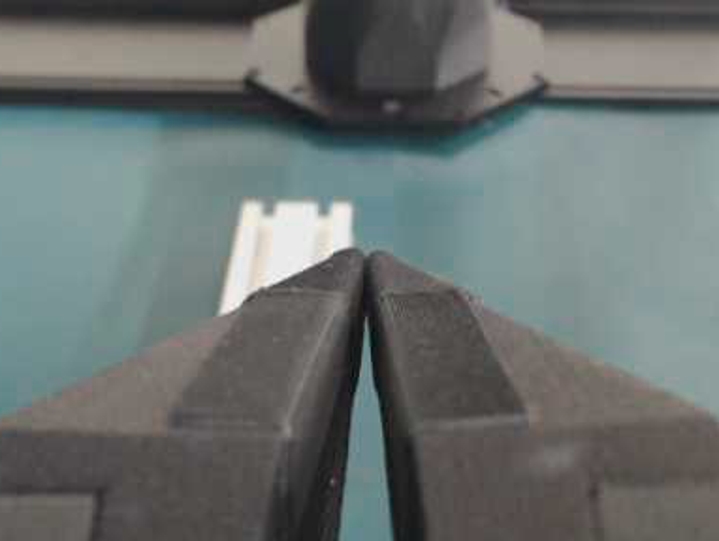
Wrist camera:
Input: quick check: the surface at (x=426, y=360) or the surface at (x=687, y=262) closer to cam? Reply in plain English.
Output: In this photo, of the surface at (x=426, y=360) and the surface at (x=687, y=262), the one closer to the camera is the surface at (x=426, y=360).
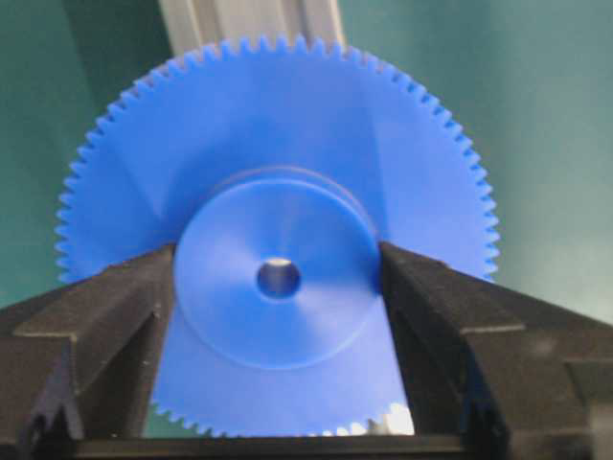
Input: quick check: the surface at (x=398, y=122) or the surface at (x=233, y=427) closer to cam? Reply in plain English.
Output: In this photo, of the surface at (x=398, y=122) and the surface at (x=233, y=427), the one closer to the camera is the surface at (x=398, y=122).
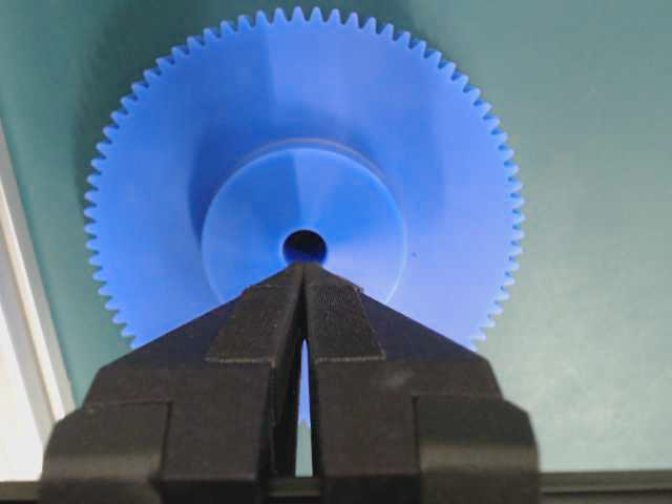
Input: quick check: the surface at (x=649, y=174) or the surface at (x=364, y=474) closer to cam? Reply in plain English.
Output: In this photo, of the surface at (x=649, y=174) and the surface at (x=364, y=474), the one closer to the camera is the surface at (x=364, y=474).
